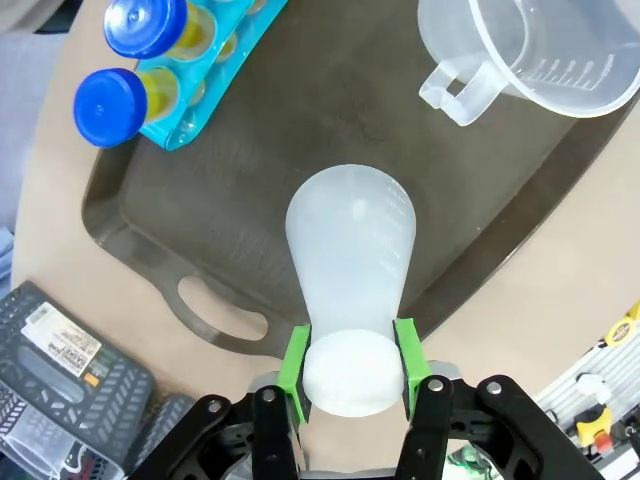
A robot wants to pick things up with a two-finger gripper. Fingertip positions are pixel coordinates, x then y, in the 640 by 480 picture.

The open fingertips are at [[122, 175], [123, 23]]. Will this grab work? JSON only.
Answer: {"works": true}

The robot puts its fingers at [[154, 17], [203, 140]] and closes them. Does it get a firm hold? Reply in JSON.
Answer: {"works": false, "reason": "slips"}

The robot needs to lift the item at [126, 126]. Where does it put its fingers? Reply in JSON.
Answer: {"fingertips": [[128, 46], [147, 155]]}

